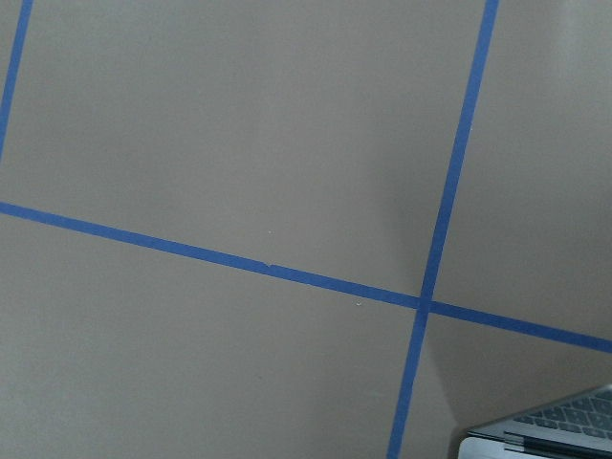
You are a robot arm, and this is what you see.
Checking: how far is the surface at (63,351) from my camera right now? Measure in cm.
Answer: 40 centimeters from the camera.
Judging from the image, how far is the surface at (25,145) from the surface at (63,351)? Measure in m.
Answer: roughly 0.19 meters
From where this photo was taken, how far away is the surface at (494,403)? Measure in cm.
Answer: Maybe 36 centimeters.
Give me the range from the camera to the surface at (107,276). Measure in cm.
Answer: Somewhere near 40 centimeters.
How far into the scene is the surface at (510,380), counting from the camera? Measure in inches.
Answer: I'd say 14 inches.
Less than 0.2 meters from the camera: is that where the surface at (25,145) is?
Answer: no
